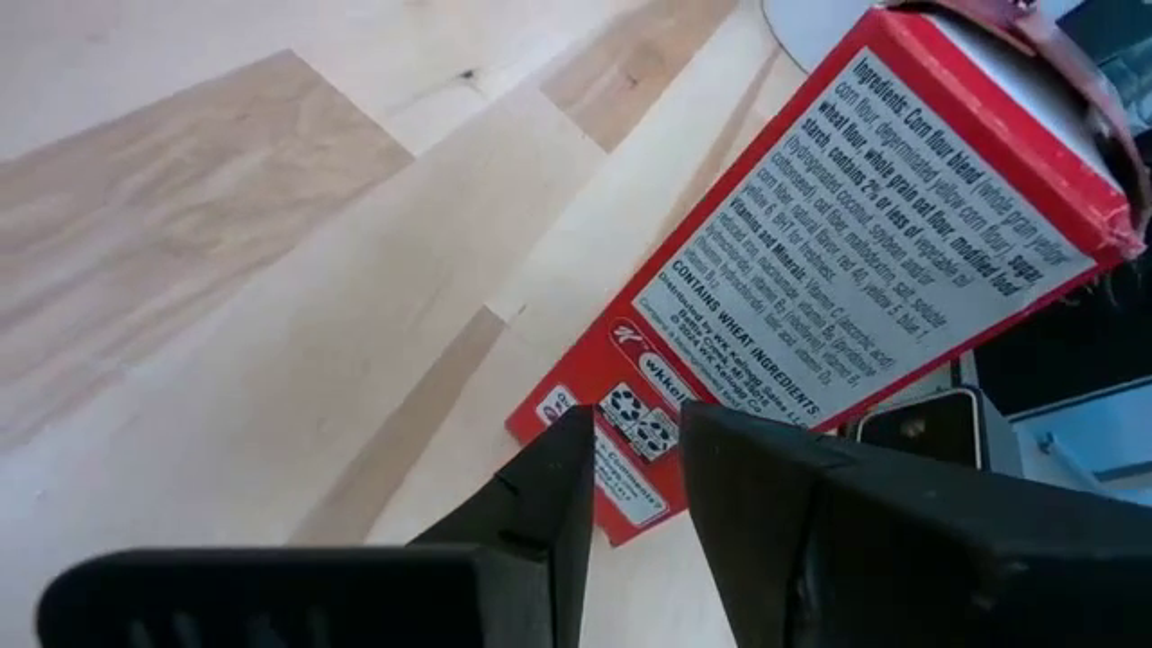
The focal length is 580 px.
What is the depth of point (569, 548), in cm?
7.0
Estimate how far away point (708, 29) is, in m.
0.345
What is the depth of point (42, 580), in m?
0.101
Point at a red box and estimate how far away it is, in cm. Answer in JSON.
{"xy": [913, 209], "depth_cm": 8.5}
